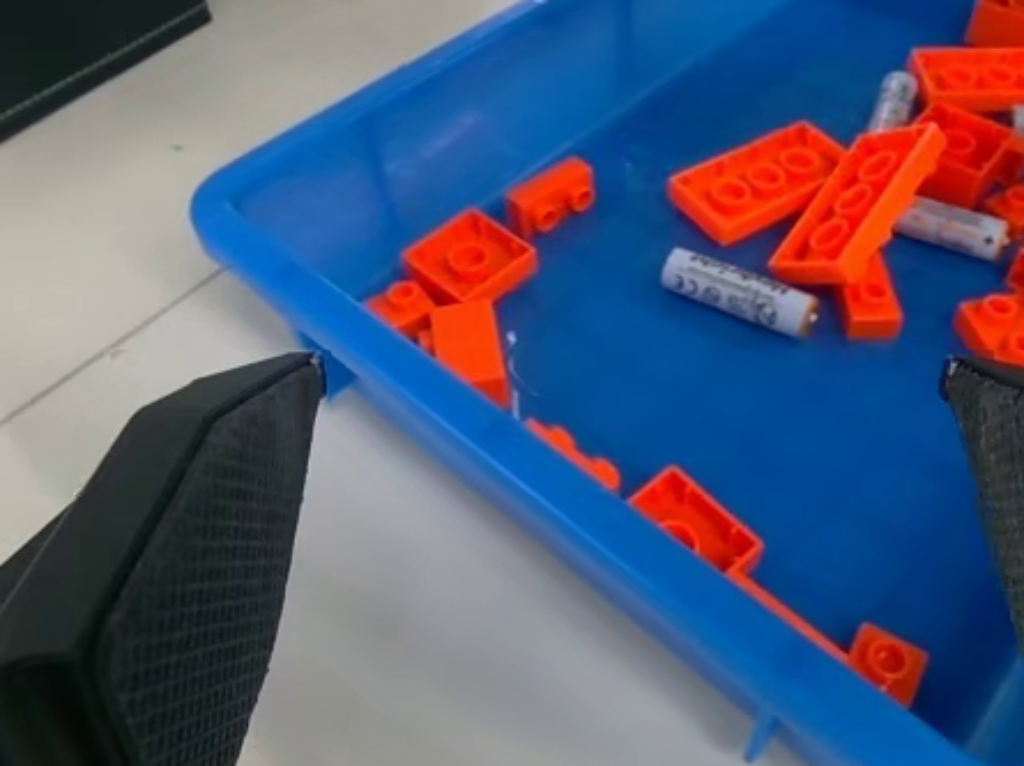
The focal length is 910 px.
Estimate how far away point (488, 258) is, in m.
0.26
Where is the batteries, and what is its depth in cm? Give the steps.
Location: (739, 286)
Opposite edges: (663, 264), (813, 321)
Span in pixels = sqrt((813 - 663)^2 + (321 - 264)^2) = 160 px
Real span ≈ 4.5 cm
Distance from the camera = focal length * real span / span in pixels = 910 * 4.5 / 160 = 25.6 cm
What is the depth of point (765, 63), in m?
0.35
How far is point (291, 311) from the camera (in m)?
0.20
